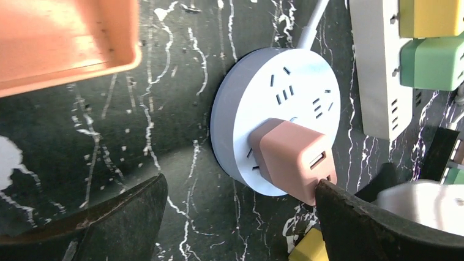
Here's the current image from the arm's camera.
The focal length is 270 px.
The distance from the gripper fingertips to the socket at pixel (x=278, y=85) is what? In cm, please. No need to be exact.
Answer: 7
to reach the orange organizer at pixel (x=62, y=41) do the jaws go right? (yes/no)
Answer: No
whats the distance to the yellow plug at pixel (x=309, y=260) from the gripper fingers
In cm, please. No need to be exact.
Answer: 17
The orange organizer at pixel (x=62, y=41): how far in front of the fingers, along the direction the hand points? In cm, please. No need to be exact.
Answer: 4
